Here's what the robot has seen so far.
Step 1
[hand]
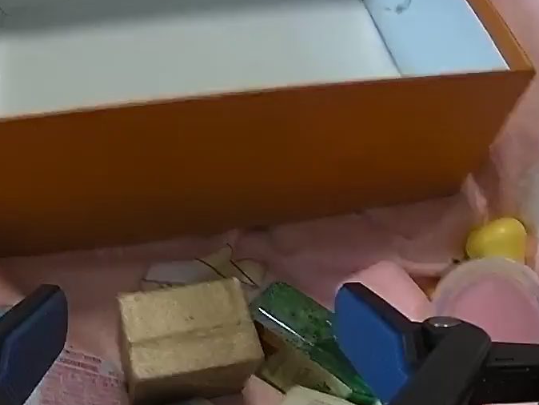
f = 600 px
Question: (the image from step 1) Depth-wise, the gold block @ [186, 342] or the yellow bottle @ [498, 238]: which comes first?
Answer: the gold block

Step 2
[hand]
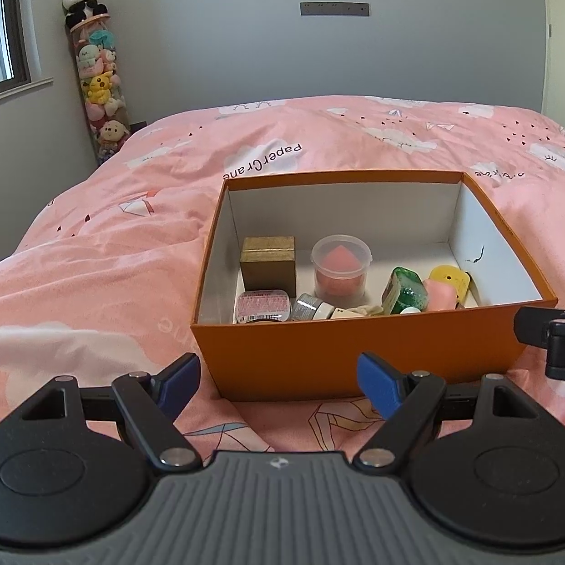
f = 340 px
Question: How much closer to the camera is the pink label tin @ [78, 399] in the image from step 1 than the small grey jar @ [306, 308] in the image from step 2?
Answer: 7.2 centimeters

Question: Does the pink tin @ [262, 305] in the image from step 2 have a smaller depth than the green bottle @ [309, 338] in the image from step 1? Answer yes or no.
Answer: no

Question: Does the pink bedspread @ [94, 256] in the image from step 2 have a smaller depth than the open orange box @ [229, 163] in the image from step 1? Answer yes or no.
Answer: no

